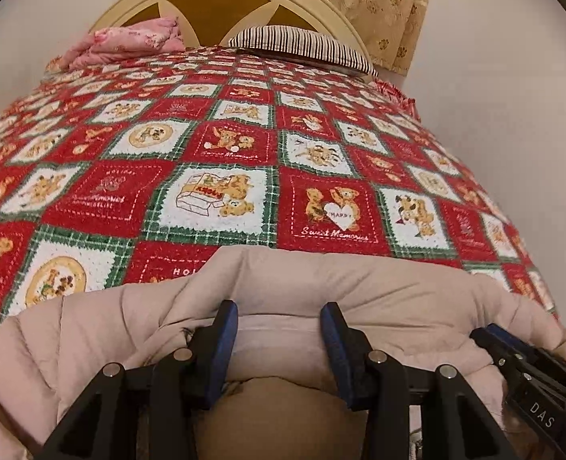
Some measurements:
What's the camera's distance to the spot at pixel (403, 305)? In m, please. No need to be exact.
Roughly 0.11 meters.
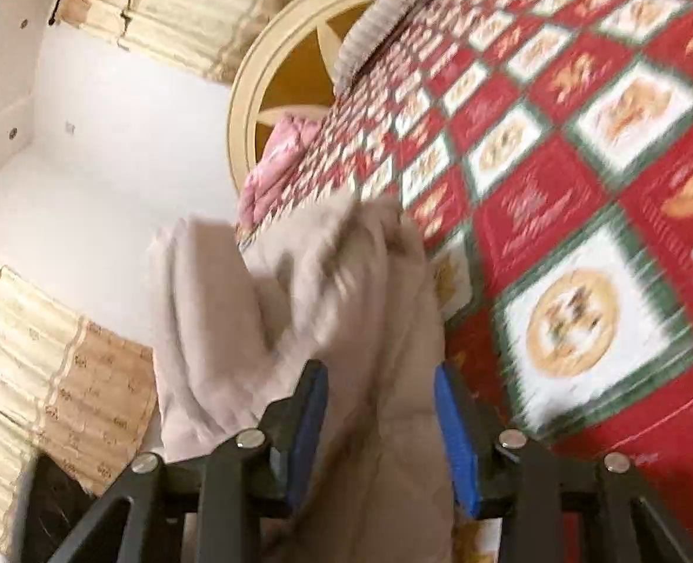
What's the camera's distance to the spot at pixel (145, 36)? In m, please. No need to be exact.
Roughly 1.52 meters.
